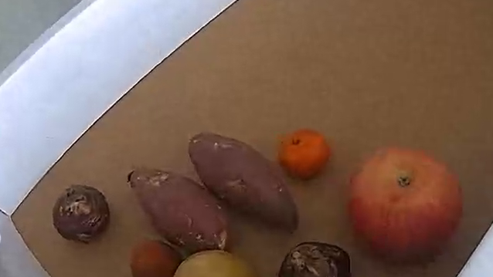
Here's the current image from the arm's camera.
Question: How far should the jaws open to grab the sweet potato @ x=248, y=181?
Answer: About 3.6cm across.

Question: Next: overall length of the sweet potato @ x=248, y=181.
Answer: It's about 8.5cm long.

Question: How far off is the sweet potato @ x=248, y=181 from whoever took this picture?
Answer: Roughly 28.1cm.

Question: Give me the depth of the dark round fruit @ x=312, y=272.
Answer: I'd say 26.0cm.

